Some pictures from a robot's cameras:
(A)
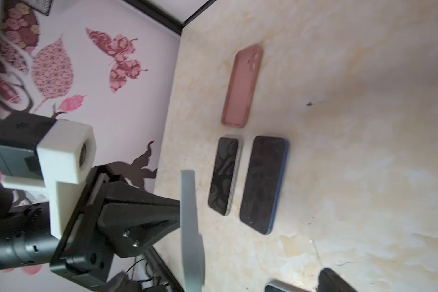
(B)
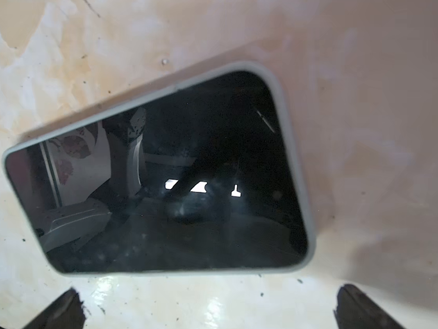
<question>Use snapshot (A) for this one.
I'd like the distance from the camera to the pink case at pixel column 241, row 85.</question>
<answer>40.6 cm</answer>
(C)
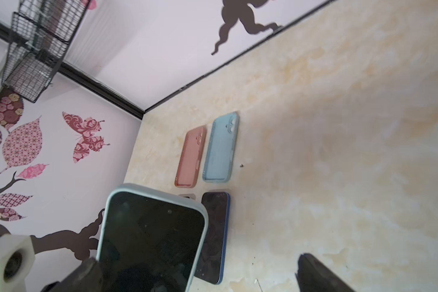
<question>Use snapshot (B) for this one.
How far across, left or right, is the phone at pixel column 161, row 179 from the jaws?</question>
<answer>Left: 1.8 cm</answer>
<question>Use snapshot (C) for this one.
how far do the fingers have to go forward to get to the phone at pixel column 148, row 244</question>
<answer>4.1 cm</answer>
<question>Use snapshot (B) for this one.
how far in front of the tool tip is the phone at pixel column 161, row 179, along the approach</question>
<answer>3.1 cm</answer>
